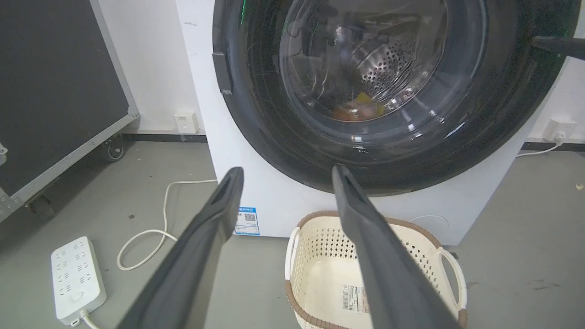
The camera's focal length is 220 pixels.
For the white power strip, the width is eleven centimetres.
The estimated distance from the white power strip at 78,283 to the big white front-loading washing machine at 390,87 is eighty-five centimetres.
